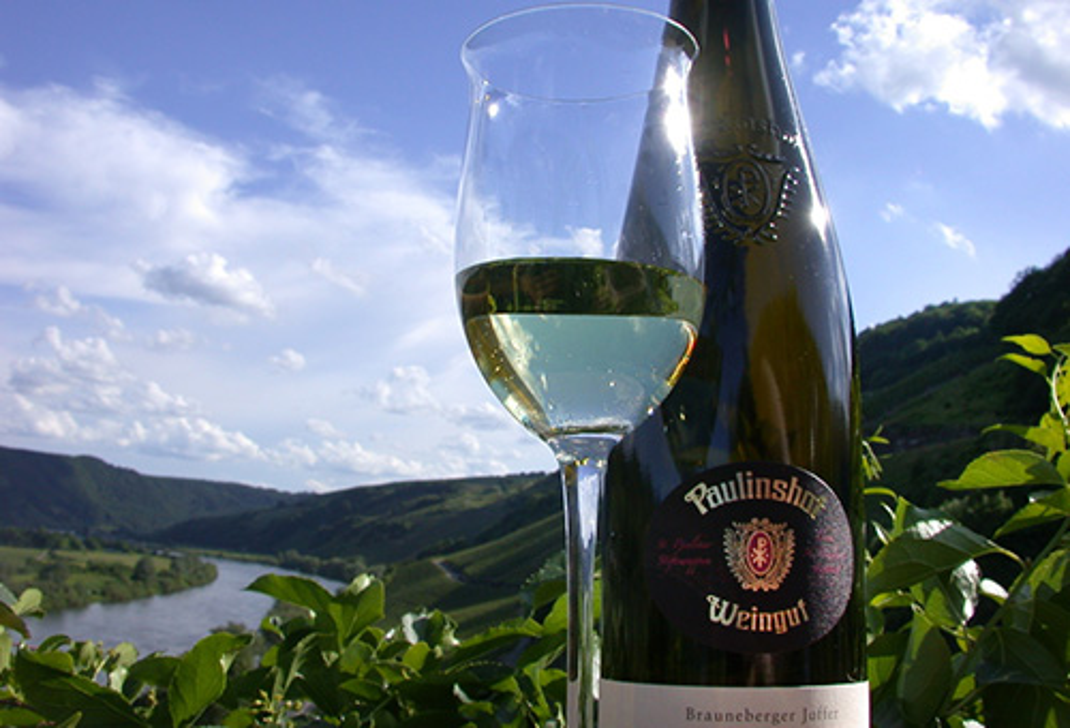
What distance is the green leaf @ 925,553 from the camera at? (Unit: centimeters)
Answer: 43.0 centimetres
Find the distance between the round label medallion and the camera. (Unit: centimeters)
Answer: 45.0 centimetres
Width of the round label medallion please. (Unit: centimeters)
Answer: 6.3 centimetres
